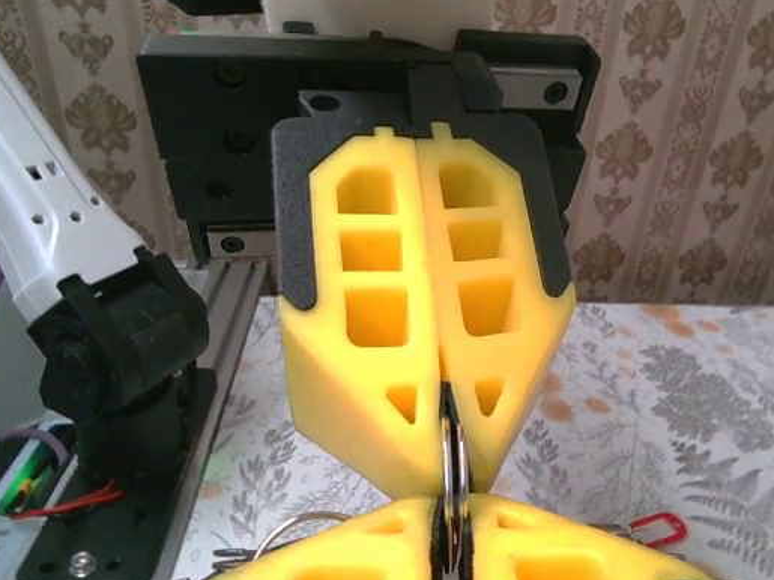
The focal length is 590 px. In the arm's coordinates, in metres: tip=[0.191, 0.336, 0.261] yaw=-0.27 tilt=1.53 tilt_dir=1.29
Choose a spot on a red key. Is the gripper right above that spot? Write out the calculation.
Red key: at (651, 526)
Spot straight below the gripper: (450, 520)
Offset right in the picture ≈ 0.168 m
Offset up in the picture ≈ 0.214 m
Picture right, in the arm's axes = (cos(yaw), sin(yaw)) = (cos(-0.27), sin(-0.27)) = (0.964, -0.267)
Picture up, in the arm's axes = (-sin(yaw), cos(yaw)) = (0.267, 0.964)
Move = offset right × picture right + offset up × picture up = 0.168 × (0.964, -0.267) + 0.214 × (0.267, 0.964) = (0.219, 0.161) m
New position = tip + move = (0.191, 0.336) + (0.219, 0.161) = (0.410, 0.497) m
Length of the move = √(0.219² + 0.161²) = 0.272 m
Lined up (within 0.02 m)? 0.272 ≥ 0.02, so no
